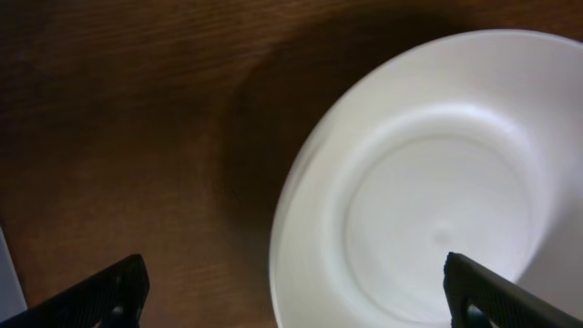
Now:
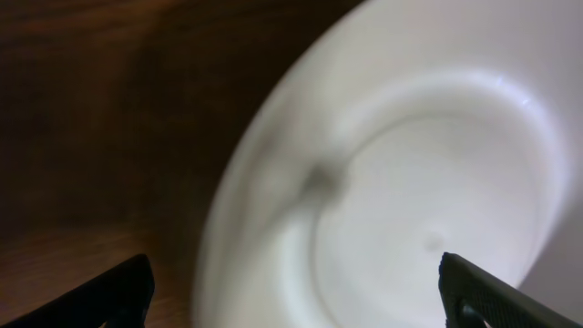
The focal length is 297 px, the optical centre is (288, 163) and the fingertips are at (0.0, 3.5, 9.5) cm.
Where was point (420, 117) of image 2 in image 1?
[423, 138]
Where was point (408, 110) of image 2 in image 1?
[414, 133]
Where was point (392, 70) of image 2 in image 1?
[401, 105]
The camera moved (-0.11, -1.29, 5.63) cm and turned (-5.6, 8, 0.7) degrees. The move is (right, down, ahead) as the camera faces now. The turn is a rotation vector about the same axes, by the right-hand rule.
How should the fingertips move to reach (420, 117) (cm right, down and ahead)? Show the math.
Same point in image 1: (423, 138)
Lens distortion: small
With the camera's turn undone = (423, 138) rotated by (5.6, -8, -0.7) degrees = (377, 109)
Disparity in x = 377 − 420 = -43 px
Pixels from centre = 377 − 288 = 89 px
Depth = (focal length × move right − pixels from centre × move ahead) / disparity = (297 × (-0.11) − 89 × 5.63) / (-43) = (-32.67 − 501.07) / (-43) = -533.74 / (-43) = 12.4 cm
Right of the camera = (x − centre x) × depth / focal length = (420 − 288) × 12.4 / 297 = 5.5 cm
Down from the camera = (y − centre y) × depth / focal length = (117 − 163) × 12.4 / 297 = -1.9 cm
Offset = (right, down, depth) − fingertips = (5.5, -1.9, 12.4) − (0.0, 3.5, 9.5) = (5.5, -5.4, 2.9) cm
Between the fingers? no
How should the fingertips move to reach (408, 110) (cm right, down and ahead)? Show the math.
Same point in image 1: (414, 133)
Lens distortion: small
With the camera's turn undone = (414, 133) rotated by (5.6, -8, -0.7) degrees = (368, 104)
Disparity in x = 368 − 408 = -40 px
Pixels from centre = 368 − 288 = 80 px
Depth = (focal length × move right − pixels from centre × move ahead) / disparity = (297 × (-0.11) − 80 × 5.63) / (-40) = (-32.67 − 450.4) / (-40) = -483.07 / (-40) = 12.1 cm
Right of the camera = (x − centre x) × depth / focal length = (408 − 288) × 12.1 / 297 = 4.9 cm
Down from the camera = (y − centre y) × depth / focal length = (110 − 163) × 12.1 / 297 = -2.2 cm
Offset = (right, down, depth) − fingertips = (4.9, -2.2, 12.1) − (0.0, 3.5, 9.5) = (4.9, -5.7, 2.6) cm
Between the fingers? no
